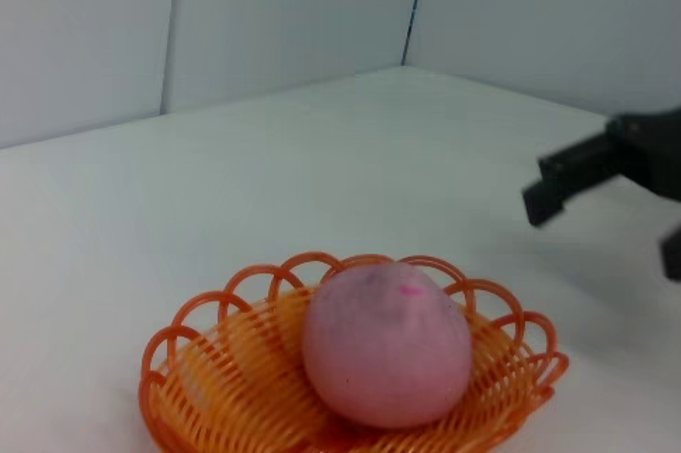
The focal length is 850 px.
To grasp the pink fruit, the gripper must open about 6 centimetres.
